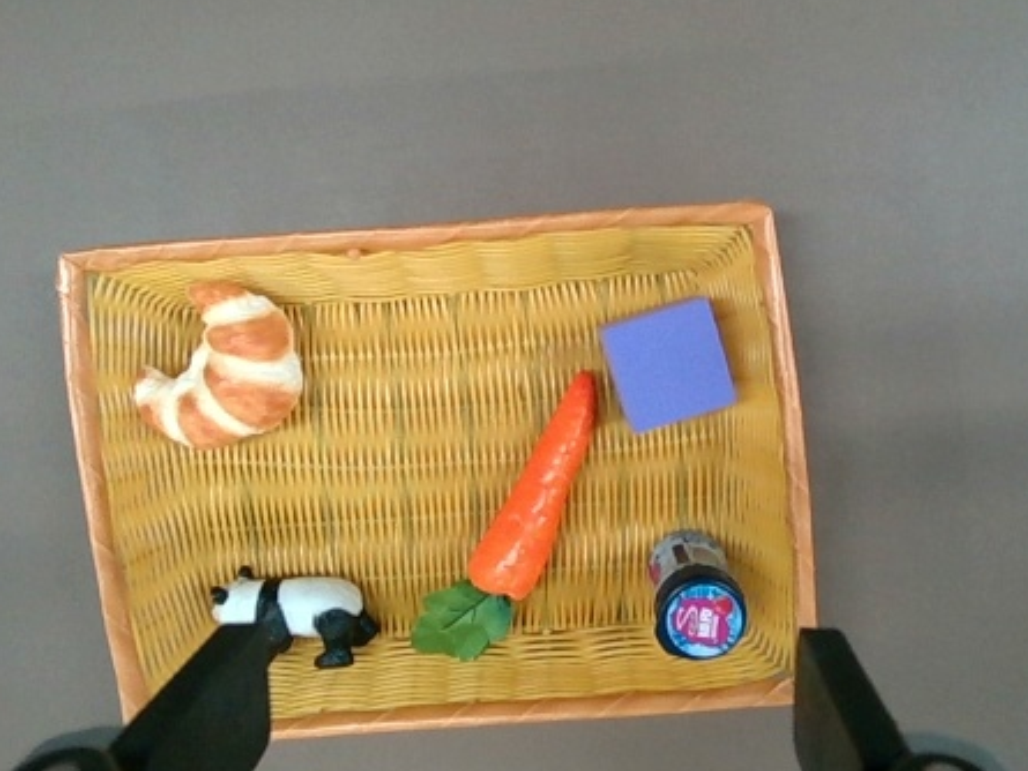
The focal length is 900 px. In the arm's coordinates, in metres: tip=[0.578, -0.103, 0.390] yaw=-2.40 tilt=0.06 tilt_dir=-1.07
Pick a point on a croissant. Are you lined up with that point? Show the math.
Croissant: pixel (239, 388)
Going straight down, the gripper lands at: (562, 432)
Error right in the image ~ -0.182 m
Error up in the image ~ 0.031 m
Image right, in the arm's axes = (cos(yaw), sin(yaw)) = (cos(-2.40), sin(-2.40)) = (-0.737, -0.675)
Image up, in the arm's axes = (-sin(yaw), cos(yaw)) = (0.675, -0.737)
Move = error right * image right + error up * image up = -0.182 * (-0.737, -0.675) + 0.031 * (0.675, -0.737) = (0.155, 0.100) m
New position = tip + move = (0.578, -0.103) + (0.155, 0.100) = (0.733, -0.003) m
Distance to move = sqrt(0.155**2 + 0.100**2) = 0.184 m
Lined up (within 0.02 m)? 0.184 >= 0.02, so no
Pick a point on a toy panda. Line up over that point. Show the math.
Toy panda: pixel (310, 608)
Going straight down, the gripper lands at: (562, 432)
Error right in the image ~ -0.152 m
Error up in the image ~ -0.102 m
Image right, in the arm's axes = (cos(yaw), sin(yaw)) = (cos(-2.40), sin(-2.40)) = (-0.737, -0.675)
Image up, in the arm's axes = (-sin(yaw), cos(yaw)) = (0.675, -0.737)
Move = error right * image right + error up * image up = -0.152 * (-0.737, -0.675) + (-0.102) * (0.675, -0.737) = (0.043, 0.178) m
New position = tip + move = (0.578, -0.103) + (0.043, 0.178) = (0.621, 0.075) m
Distance to move = sqrt(0.043**2 + 0.178**2) = 0.183 m
Lined up before moving (within 0.02 m)? 0.183 >= 0.02, so no
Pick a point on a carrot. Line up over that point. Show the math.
Carrot: pixel (511, 557)
Going straight down, the gripper lands at: (562, 432)
Error right in the image ~ -0.032 m
Error up in the image ~ -0.071 m
Image right, in the arm's axes = (cos(yaw), sin(yaw)) = (cos(-2.40), sin(-2.40)) = (-0.737, -0.675)
Image up, in the arm's axes = (-sin(yaw), cos(yaw)) = (0.675, -0.737)
Move = error right * image right + error up * image up = -0.032 * (-0.737, -0.675) + (-0.071) * (0.675, -0.737) = (-0.024, 0.074) m
New position = tip + move = (0.578, -0.103) + (-0.024, 0.074) = (0.554, -0.029) m
Distance to move = sqrt((-0.024)**2 + 0.074**2) = 0.078 m
Lined up before moving (within 0.02 m)? 0.078 >= 0.02, so no
